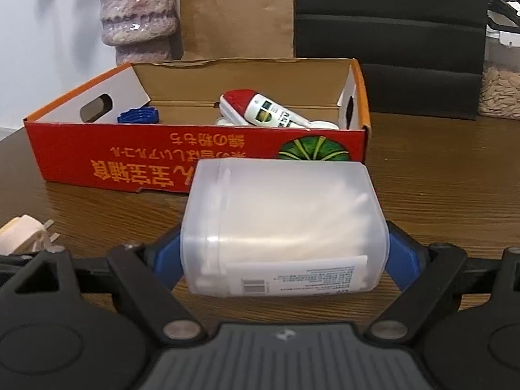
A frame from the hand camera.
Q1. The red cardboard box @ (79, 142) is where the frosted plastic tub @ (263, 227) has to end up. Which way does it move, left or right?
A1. left

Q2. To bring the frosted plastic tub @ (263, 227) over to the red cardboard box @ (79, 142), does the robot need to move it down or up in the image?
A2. up

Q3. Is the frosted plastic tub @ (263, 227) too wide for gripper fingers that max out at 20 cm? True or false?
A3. False

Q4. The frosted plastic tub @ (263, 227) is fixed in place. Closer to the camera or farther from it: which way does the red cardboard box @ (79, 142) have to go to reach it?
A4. closer

